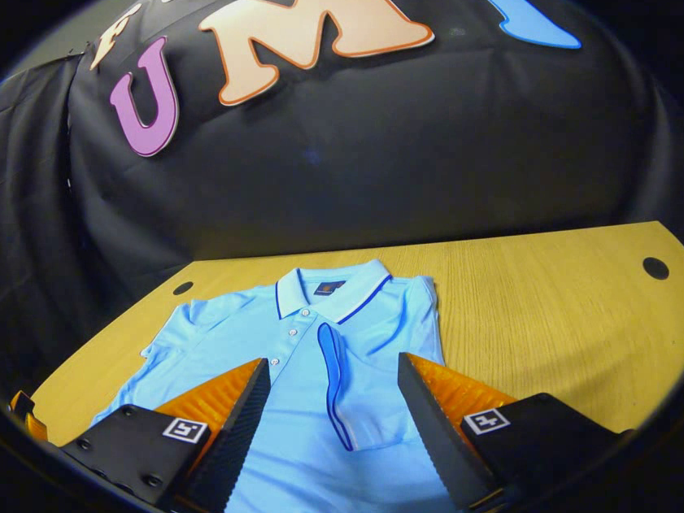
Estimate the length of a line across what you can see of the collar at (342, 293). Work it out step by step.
Real span ~ 13.9 cm
Edge pixels: (276, 301), (379, 289)
Apparent span = sqrt((379 - 276)**2 + (301 - 289)**2) = 104 px
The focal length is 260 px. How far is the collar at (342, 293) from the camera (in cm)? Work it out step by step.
Distance from the camera = focal length * real span / apparent span = 260 * 13.9 / 104 = 34.8 cm
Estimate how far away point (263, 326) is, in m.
0.305
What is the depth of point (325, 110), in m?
0.336
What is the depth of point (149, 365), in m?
0.252
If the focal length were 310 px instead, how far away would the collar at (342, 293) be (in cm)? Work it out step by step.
Distance from the camera = focal length * real span / apparent span = 310 * 13.9 / 104 = 41.4 cm
